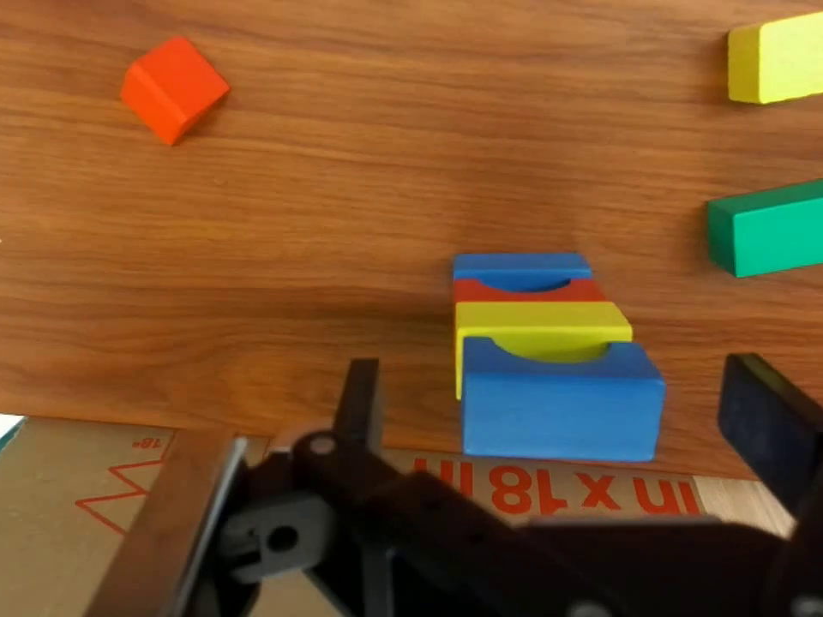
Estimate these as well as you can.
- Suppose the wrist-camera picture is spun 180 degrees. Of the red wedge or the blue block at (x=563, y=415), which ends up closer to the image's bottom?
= the red wedge
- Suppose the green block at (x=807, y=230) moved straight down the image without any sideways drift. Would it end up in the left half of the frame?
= no
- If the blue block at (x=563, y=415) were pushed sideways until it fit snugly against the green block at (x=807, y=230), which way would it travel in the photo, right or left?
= right
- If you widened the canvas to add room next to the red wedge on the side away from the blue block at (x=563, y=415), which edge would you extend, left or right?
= left
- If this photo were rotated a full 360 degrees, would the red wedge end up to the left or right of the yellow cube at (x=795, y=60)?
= left
